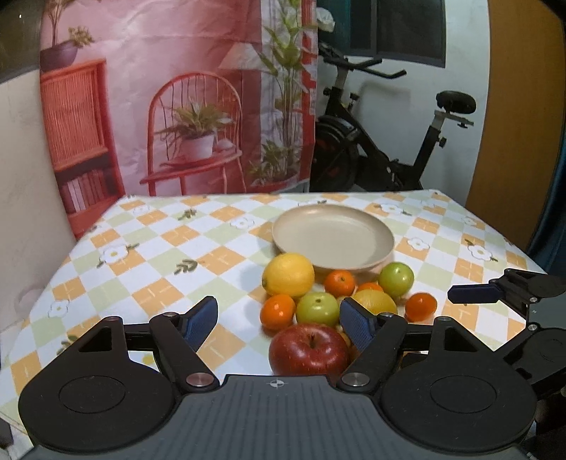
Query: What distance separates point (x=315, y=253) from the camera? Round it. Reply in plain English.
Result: Point (x=315, y=253) lies at roughly 40 centimetres from the camera.
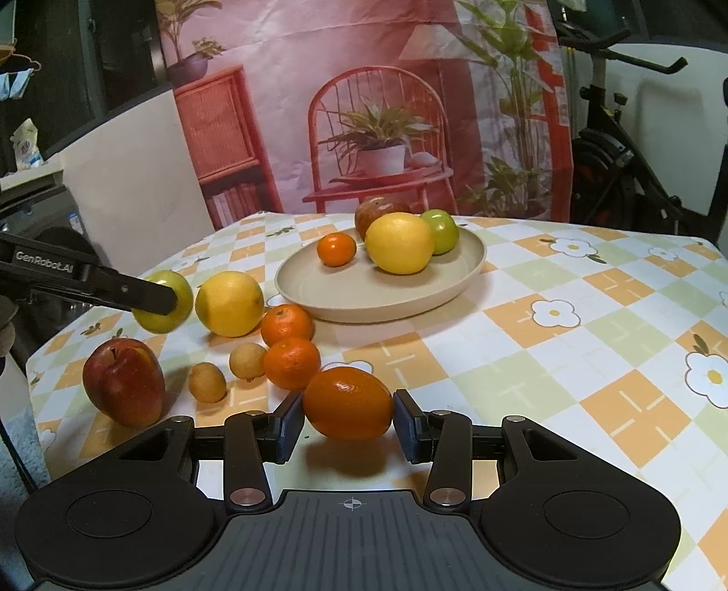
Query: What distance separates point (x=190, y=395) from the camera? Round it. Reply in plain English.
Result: Point (x=190, y=395) lies at roughly 23 centimetres from the camera.
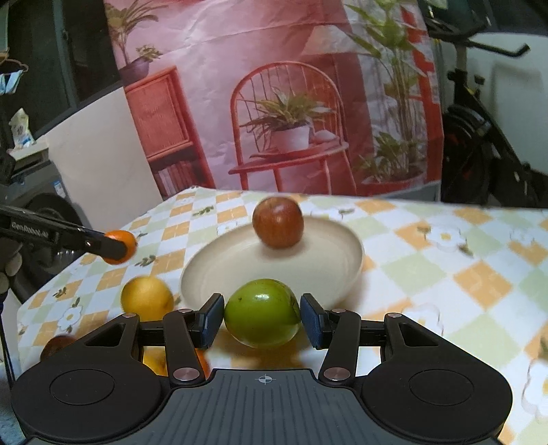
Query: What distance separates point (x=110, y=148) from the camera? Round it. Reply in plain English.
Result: Point (x=110, y=148) lies at roughly 106 centimetres from the camera.
